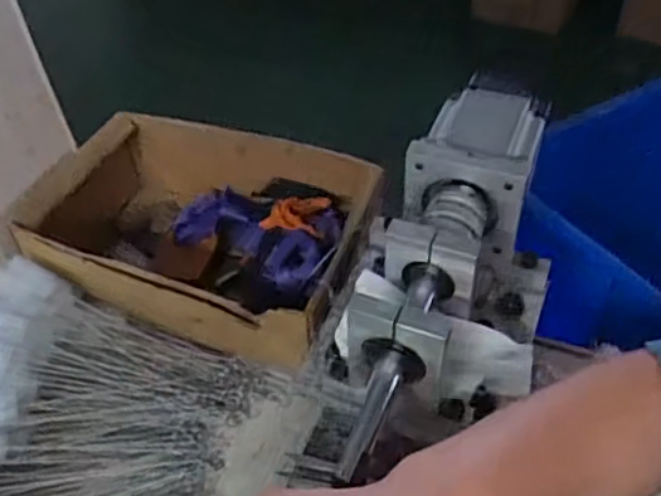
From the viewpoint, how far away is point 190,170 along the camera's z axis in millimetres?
737

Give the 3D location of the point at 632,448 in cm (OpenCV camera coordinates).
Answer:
(15.5, 10.3, 37.1)

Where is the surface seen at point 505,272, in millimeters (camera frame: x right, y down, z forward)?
(135, 19, 552)

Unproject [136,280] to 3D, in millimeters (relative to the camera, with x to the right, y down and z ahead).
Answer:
(-154, 25, 562)

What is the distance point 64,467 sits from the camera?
49.5 centimetres

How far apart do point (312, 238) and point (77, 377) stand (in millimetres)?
217

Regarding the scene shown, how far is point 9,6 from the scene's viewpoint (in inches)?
22.41

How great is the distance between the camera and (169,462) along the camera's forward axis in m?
0.528

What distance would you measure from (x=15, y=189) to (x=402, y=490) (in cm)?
46.9

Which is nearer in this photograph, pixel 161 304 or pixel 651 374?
pixel 651 374

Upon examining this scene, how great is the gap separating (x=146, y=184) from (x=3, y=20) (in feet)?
0.840

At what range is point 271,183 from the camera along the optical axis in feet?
2.304

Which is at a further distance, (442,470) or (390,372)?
(390,372)

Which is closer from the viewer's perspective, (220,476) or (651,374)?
(651,374)

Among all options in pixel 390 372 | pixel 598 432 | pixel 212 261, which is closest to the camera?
pixel 598 432

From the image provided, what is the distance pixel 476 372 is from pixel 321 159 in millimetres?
264

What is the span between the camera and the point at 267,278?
60.8 cm

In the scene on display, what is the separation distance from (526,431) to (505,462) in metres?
0.026

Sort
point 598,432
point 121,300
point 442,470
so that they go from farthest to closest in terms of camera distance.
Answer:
point 121,300, point 598,432, point 442,470

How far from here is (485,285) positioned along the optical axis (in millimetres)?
565

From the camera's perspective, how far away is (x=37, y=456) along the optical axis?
49.2 cm

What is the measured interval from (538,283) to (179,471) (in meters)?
0.306

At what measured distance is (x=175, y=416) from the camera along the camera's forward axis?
0.546m
